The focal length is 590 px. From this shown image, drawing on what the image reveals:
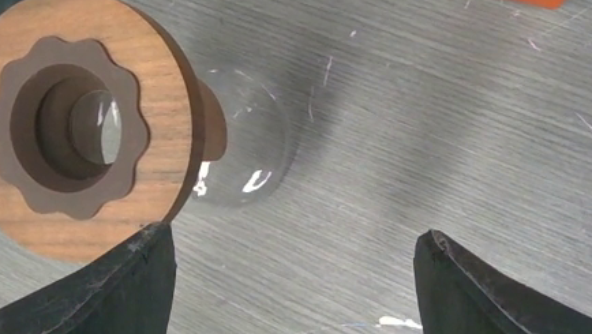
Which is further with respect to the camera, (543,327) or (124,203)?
(124,203)

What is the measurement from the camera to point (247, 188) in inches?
13.94

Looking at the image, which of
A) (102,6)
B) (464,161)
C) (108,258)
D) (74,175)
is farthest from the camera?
(464,161)

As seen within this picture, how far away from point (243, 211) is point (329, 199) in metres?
0.054

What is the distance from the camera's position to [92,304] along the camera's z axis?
0.308ft

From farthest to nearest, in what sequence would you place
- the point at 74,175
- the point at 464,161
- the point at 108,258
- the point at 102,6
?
1. the point at 464,161
2. the point at 74,175
3. the point at 102,6
4. the point at 108,258

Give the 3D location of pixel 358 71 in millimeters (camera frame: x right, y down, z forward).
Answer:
(35, -54, 332)

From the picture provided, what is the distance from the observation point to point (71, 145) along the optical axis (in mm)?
243

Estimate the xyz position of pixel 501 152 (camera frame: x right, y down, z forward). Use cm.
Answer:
(11.0, -0.8, 31.3)

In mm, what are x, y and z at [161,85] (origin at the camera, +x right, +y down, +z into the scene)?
(-47, -28, 206)

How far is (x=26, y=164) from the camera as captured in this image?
22.4 cm

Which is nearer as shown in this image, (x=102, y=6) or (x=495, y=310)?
(x=495, y=310)

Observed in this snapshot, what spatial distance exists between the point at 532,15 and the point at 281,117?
5.78 inches

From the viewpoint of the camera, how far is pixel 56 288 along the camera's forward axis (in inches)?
4.02

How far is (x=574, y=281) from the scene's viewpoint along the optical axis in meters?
0.307

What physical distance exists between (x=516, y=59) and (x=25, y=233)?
248mm

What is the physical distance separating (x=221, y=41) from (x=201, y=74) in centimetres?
2.3

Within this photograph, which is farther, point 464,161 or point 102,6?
point 464,161

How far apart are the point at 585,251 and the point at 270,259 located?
0.569 ft

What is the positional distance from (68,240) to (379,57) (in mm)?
191

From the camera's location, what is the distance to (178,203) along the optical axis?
212 mm

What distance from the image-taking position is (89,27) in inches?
8.32

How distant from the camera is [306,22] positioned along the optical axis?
33.8 cm
